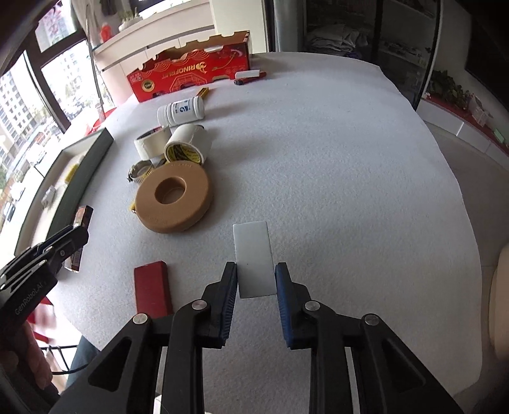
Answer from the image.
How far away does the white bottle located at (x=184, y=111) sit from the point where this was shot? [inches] 9.5 in
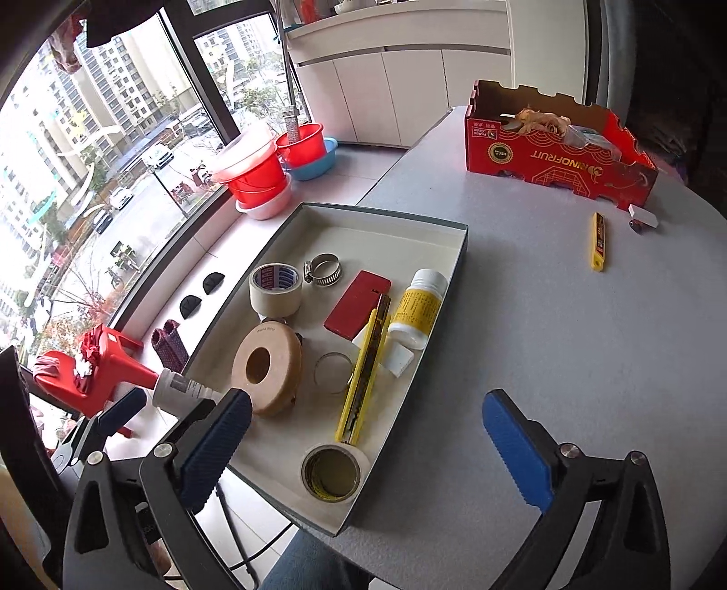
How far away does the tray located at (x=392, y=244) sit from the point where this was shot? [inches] 11.7 in
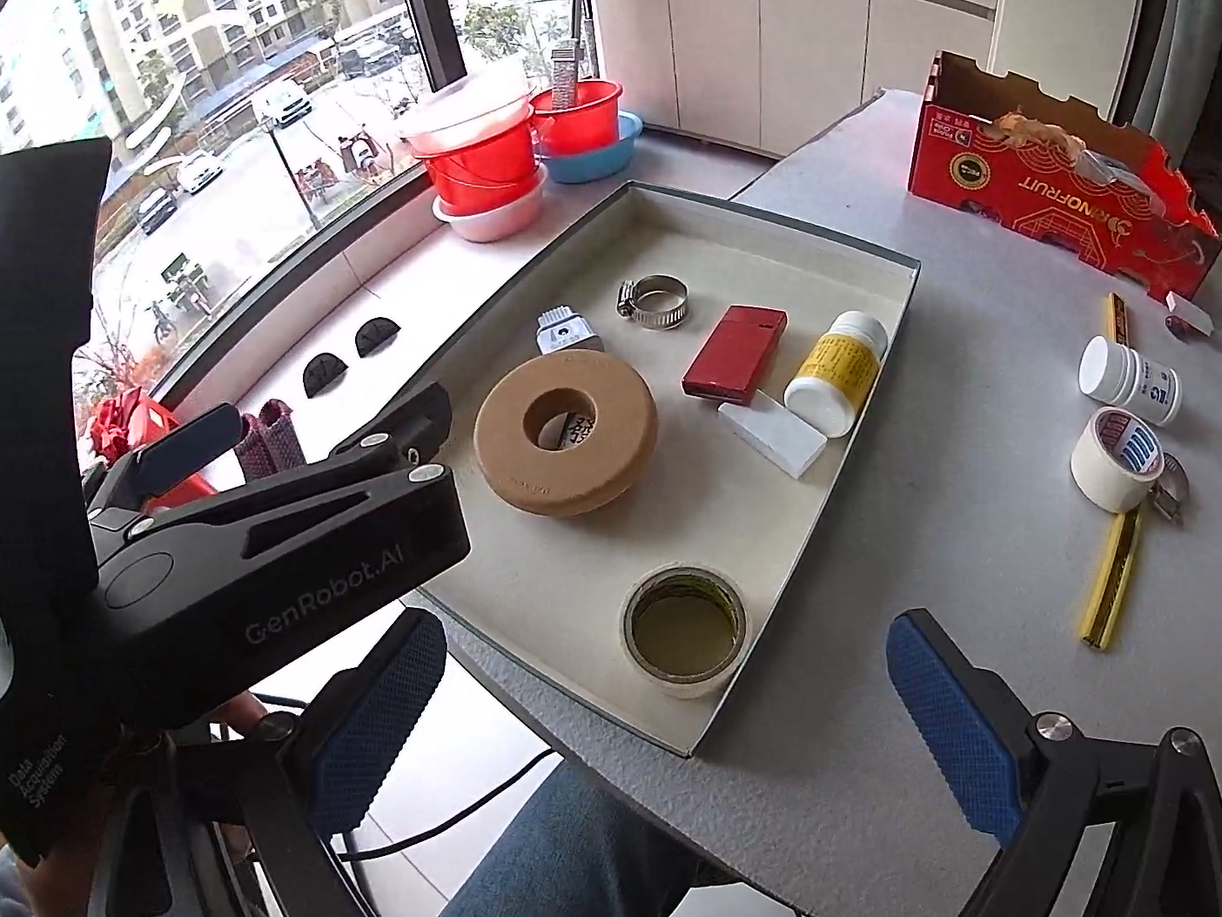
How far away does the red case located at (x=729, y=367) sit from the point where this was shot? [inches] 9.9 in
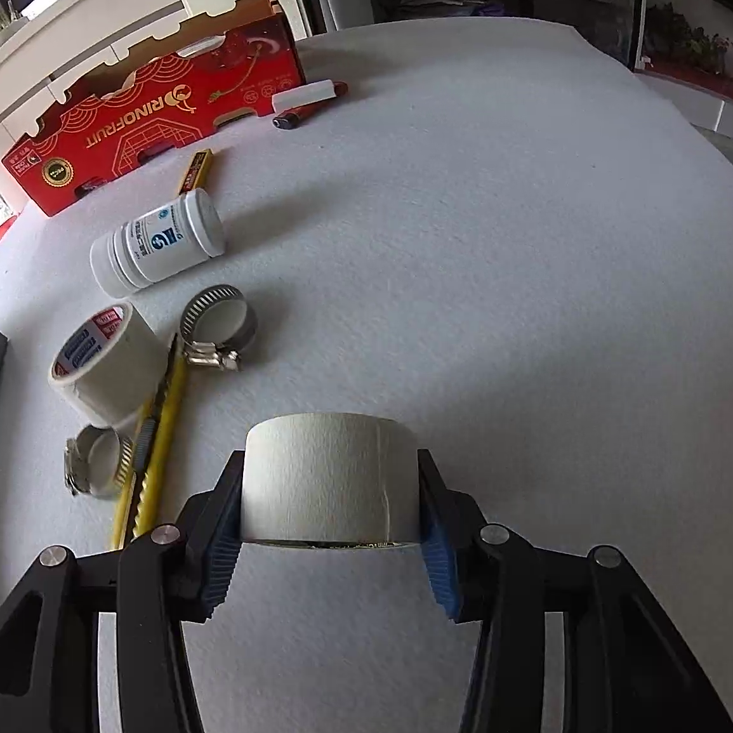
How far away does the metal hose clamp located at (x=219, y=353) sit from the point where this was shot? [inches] 6.1 in
